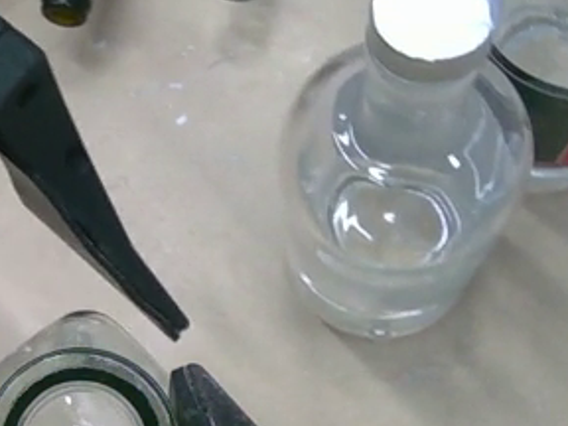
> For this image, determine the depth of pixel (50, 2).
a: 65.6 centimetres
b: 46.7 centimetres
b
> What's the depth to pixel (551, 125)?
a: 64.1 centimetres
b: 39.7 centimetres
b
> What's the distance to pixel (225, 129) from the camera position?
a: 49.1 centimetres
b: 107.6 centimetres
a
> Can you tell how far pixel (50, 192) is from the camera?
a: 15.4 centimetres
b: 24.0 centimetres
b
